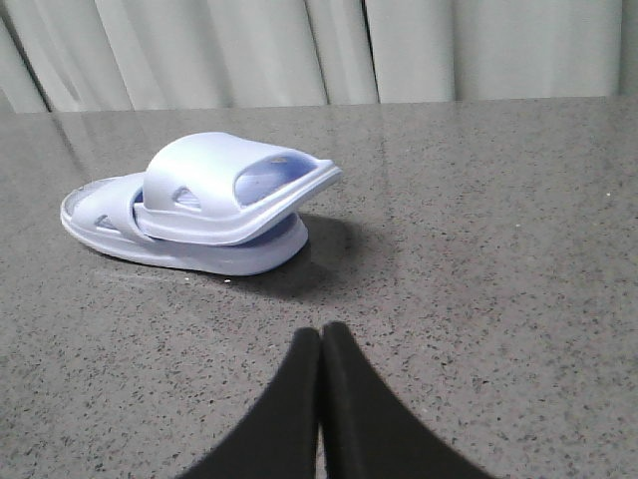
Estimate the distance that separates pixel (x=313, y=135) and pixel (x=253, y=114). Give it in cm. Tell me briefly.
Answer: Pixel (x=313, y=135) and pixel (x=253, y=114) sit about 15.2 cm from each other.
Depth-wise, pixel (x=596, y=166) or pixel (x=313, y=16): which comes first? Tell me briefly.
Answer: Between pixel (x=596, y=166) and pixel (x=313, y=16), the one closer to the camera is pixel (x=596, y=166).
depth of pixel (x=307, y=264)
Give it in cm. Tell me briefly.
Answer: The distance from the camera to pixel (x=307, y=264) is 36.3 cm.
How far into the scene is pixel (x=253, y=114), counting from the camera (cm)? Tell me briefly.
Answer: In camera coordinates, pixel (x=253, y=114) has a depth of 69.7 cm.
